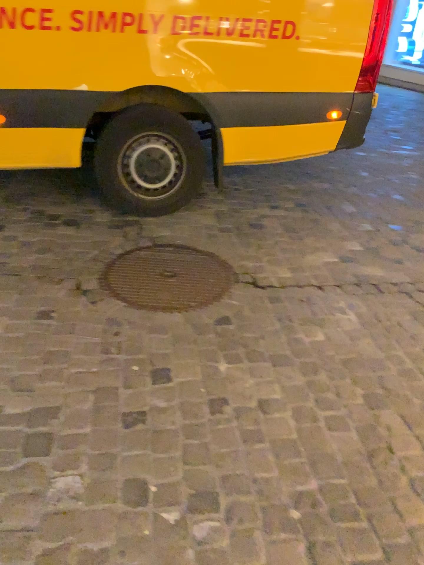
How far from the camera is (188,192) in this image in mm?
3170

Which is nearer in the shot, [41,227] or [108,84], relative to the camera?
[108,84]

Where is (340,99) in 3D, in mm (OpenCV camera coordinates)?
(849, -1166, 3084)

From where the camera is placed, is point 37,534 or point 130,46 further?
point 130,46

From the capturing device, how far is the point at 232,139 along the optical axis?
3102 mm

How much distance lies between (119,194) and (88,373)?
5.54 feet

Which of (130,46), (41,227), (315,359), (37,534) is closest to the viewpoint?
(37,534)

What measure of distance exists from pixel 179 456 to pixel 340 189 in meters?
2.87

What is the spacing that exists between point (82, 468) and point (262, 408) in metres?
0.65

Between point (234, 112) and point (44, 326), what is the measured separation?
6.03ft

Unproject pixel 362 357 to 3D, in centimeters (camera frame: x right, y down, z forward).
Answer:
(64, 35, 199)

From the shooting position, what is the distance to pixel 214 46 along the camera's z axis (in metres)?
2.68

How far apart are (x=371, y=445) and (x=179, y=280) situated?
1.29m

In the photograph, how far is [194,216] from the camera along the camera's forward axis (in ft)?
10.5

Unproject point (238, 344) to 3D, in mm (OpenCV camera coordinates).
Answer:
(119, 295, 2037)

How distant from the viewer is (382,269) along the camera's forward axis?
2.73 metres

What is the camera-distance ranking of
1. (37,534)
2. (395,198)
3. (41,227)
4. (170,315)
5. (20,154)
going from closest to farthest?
(37,534) → (170,315) → (20,154) → (41,227) → (395,198)

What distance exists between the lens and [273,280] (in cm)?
256

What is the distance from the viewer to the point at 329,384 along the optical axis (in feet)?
6.03

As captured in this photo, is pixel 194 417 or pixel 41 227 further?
pixel 41 227

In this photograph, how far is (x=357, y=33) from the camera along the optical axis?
288 cm

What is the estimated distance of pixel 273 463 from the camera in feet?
4.90

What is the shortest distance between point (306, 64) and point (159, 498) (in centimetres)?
258
